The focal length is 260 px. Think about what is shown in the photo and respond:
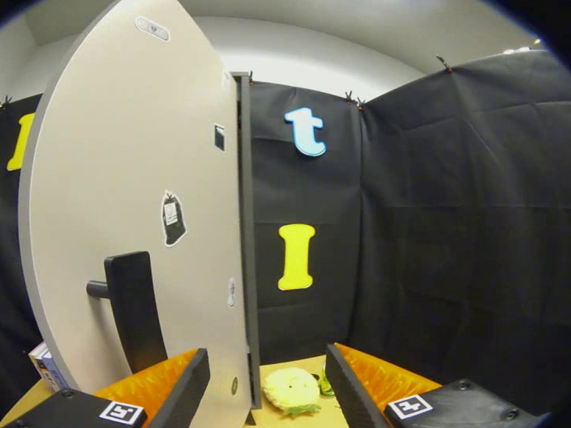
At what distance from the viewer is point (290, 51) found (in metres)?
1.114

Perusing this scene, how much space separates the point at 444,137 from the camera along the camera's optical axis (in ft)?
2.616

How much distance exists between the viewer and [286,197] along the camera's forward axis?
102.2 cm

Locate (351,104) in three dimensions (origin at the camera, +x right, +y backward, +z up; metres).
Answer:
(0.347, -1.180, 0.653)

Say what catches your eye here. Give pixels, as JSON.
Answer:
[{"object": "shoe cabinet door", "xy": [133, 208]}, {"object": "yellow slipper", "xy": [290, 391]}, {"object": "small box", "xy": [43, 369]}]

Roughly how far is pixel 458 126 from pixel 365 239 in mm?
697

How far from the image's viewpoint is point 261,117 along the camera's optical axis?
3.292 ft

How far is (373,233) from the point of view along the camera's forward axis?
1116mm

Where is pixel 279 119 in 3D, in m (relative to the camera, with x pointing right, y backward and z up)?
(-0.019, -1.032, 0.464)

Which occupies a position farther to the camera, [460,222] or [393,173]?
[393,173]

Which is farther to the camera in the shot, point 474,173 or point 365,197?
point 365,197

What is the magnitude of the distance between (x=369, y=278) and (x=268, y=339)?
0.544 metres

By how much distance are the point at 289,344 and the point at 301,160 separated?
915 millimetres

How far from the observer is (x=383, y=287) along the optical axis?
1.051 meters

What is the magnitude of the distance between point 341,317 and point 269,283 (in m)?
0.412

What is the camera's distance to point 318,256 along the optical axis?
1.057 metres

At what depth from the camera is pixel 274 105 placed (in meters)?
1.028
